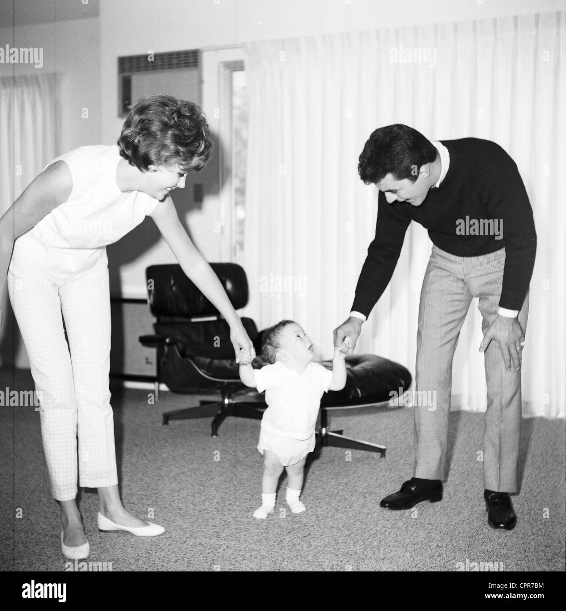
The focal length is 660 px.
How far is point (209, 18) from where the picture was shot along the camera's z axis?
2412 millimetres

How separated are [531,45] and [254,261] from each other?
1.75m

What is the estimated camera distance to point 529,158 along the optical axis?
328 cm

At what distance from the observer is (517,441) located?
205 cm

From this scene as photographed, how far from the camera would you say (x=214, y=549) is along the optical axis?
1.81 metres

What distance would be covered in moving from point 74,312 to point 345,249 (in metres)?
1.96

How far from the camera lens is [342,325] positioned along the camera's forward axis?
2.09 m

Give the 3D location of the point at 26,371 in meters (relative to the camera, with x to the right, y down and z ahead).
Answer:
(-0.66, 0.17, 1.69)

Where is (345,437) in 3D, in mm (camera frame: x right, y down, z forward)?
(268, 563, 2811)

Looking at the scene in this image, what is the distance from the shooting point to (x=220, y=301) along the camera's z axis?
1.89m

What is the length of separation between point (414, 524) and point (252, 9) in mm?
2201

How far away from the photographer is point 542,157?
3.27 meters

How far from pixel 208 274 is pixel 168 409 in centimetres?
180

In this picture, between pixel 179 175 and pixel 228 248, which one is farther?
pixel 228 248

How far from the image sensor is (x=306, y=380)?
6.72 ft

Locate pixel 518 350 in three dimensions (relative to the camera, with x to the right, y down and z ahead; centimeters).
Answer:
(70, 13, 195)

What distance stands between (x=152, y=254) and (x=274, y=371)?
166 cm

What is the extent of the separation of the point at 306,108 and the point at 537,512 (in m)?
2.29

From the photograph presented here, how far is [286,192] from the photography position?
11.8 ft

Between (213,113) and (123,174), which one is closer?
(123,174)
